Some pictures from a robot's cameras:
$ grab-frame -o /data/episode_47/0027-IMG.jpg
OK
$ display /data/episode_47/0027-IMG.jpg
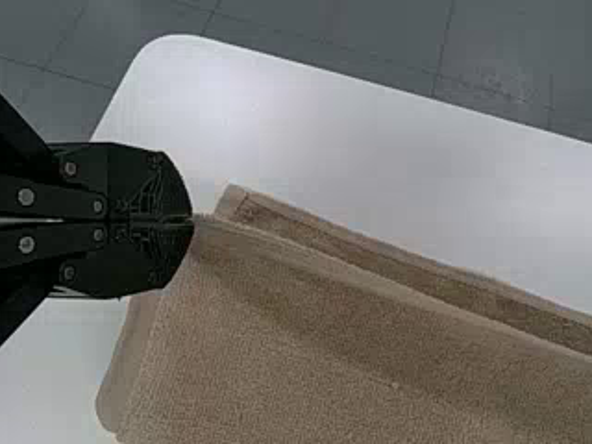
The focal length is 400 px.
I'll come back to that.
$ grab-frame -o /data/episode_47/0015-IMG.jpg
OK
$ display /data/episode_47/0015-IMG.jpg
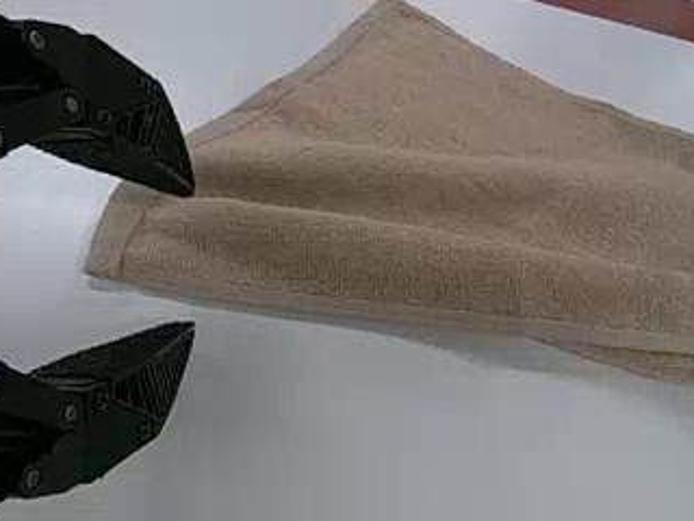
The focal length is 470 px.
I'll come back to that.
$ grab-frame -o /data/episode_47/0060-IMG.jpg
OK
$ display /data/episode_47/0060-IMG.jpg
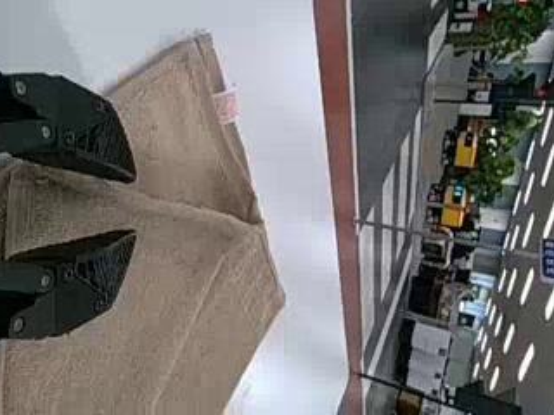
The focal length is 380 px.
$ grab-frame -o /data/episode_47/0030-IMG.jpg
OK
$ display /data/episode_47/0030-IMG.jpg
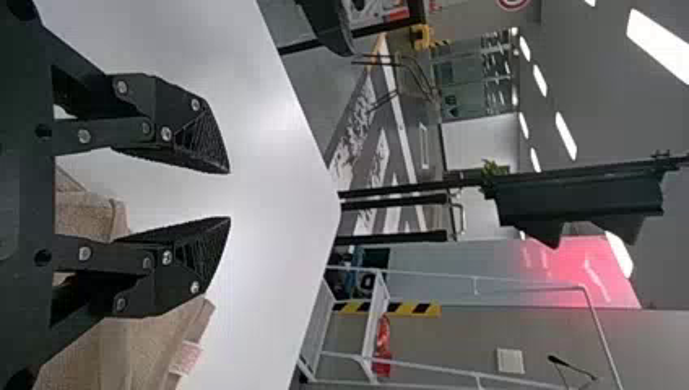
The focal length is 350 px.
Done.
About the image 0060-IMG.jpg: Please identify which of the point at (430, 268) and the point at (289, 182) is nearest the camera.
The point at (289, 182)
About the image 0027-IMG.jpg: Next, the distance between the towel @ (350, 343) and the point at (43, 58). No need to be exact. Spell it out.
One hundred fifty-one centimetres
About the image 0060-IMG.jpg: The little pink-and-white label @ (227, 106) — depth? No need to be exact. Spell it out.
Thirty centimetres
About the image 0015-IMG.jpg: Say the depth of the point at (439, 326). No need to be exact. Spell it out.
Twenty-four centimetres
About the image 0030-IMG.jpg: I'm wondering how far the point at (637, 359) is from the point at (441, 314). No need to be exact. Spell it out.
Ninety-seven centimetres
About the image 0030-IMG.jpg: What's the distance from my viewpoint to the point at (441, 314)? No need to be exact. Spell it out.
Two hundred twenty centimetres
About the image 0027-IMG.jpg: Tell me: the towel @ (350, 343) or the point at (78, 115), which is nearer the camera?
The towel @ (350, 343)
